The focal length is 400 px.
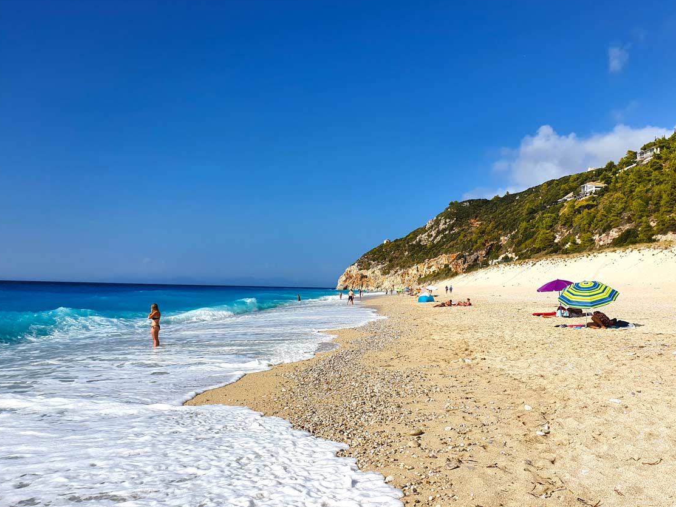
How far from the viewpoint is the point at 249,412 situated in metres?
6.68

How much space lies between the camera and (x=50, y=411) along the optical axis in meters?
6.69

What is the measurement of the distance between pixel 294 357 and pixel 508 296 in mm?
30602

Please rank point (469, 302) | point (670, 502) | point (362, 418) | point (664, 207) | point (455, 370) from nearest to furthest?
point (670, 502)
point (362, 418)
point (455, 370)
point (469, 302)
point (664, 207)

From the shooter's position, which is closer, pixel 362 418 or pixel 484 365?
pixel 362 418

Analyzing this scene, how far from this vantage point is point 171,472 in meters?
4.40

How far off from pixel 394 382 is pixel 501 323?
1039 centimetres

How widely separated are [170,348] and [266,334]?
4.60 metres

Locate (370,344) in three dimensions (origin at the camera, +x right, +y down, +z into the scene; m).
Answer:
(1.14, 3.16, 13.75)

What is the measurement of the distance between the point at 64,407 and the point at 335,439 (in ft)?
16.3

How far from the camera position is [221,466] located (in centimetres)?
450

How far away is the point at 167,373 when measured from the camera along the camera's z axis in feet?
32.1

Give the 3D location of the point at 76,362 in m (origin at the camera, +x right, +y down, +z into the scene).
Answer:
(-7.38, 3.10, 11.45)

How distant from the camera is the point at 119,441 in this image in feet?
17.5

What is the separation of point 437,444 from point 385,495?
131 cm

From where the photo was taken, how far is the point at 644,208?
44657 millimetres

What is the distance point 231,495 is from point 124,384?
6.10 meters

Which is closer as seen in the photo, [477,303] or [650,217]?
[477,303]

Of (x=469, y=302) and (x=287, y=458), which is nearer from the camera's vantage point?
(x=287, y=458)

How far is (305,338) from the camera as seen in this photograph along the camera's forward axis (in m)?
16.3

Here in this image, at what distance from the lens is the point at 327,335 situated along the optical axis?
17294 millimetres

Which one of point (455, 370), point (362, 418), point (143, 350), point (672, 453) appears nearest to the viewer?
point (672, 453)

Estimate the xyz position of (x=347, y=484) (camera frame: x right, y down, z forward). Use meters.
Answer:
(0.10, 2.36, 4.07)
